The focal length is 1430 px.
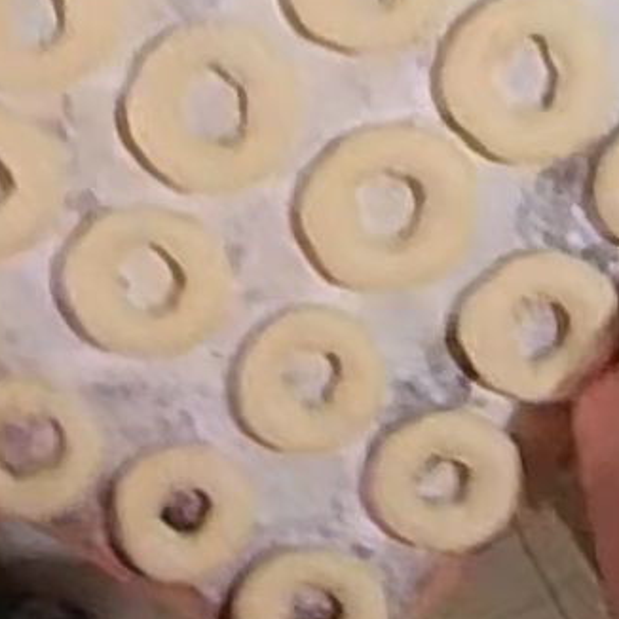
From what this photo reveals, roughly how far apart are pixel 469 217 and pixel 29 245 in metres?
0.19

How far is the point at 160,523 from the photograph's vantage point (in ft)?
2.10

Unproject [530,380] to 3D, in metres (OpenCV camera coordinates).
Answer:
(0.095, 0.031, 0.634)

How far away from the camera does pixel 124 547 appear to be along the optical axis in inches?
25.35

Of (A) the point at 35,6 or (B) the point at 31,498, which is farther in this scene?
(B) the point at 31,498

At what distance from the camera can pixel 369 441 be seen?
0.65m

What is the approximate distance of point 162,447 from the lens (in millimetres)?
634

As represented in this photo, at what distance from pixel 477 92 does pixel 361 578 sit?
0.744 feet

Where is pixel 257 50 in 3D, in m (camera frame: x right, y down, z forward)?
(-0.022, -0.107, 0.586)

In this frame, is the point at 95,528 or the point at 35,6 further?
the point at 95,528

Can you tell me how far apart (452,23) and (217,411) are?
0.20m

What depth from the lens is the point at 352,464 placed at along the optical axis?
25.44 inches

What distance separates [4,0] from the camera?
1.875 feet

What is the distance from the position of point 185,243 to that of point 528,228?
0.481 ft

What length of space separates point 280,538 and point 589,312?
16.8 centimetres

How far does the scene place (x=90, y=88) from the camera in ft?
1.92

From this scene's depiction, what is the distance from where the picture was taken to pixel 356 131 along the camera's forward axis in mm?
600

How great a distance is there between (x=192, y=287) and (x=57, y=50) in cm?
11.6

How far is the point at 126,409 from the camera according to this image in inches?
24.80

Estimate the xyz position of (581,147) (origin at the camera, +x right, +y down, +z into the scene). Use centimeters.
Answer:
(11.2, -6.8, 61.0)
